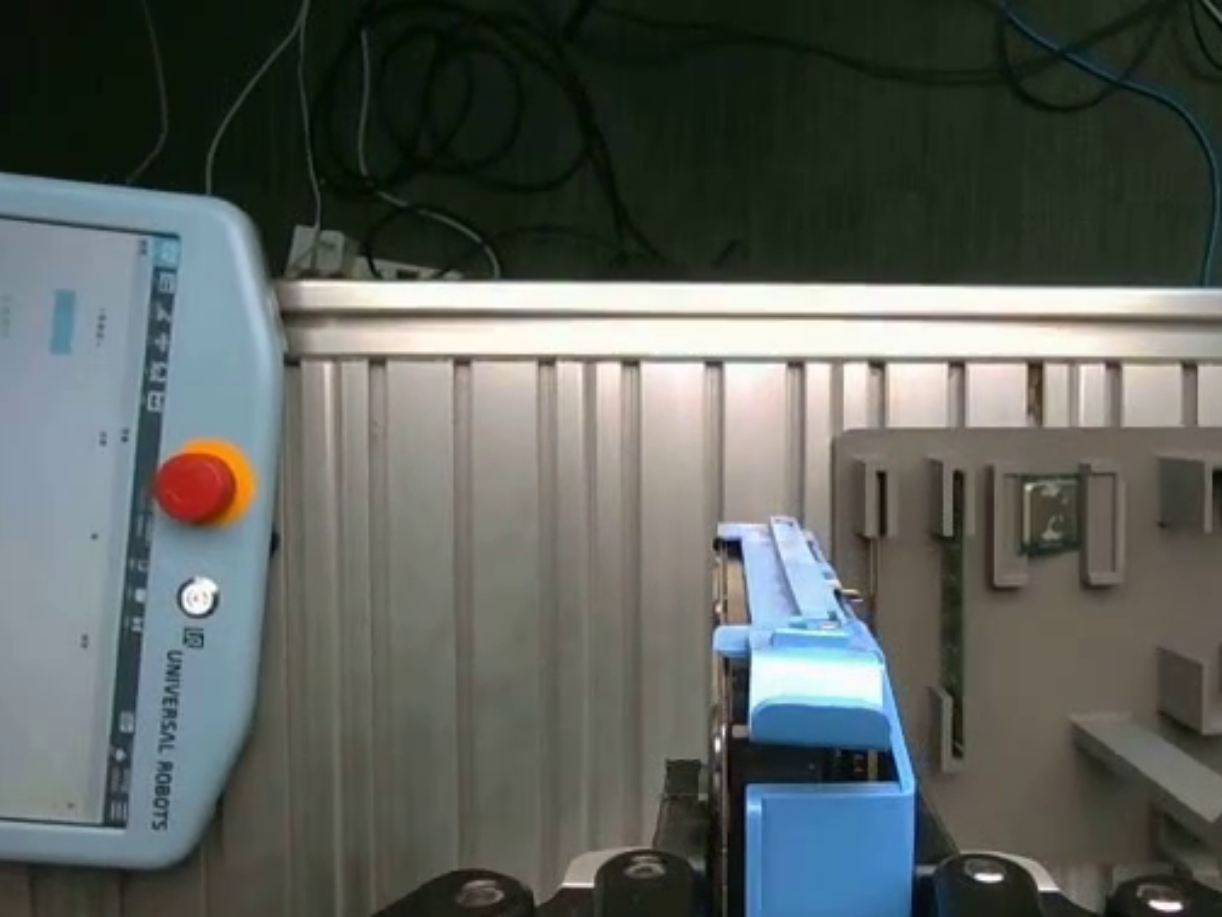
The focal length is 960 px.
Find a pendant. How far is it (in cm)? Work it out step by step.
Position in the image: (98, 525)
Opposite edges: (117, 188), (117, 867)
Span in pixels = 867 - 188 = 679 px
Real span ~ 29.4 cm
Distance = focal length * real span / span in pixels = 960 * 29.4 / 679 = 41.6 cm
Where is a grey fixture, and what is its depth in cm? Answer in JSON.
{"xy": [1068, 597], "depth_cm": 46.3}
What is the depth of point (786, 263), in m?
1.249
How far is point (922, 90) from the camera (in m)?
1.255
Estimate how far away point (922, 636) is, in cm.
45.7
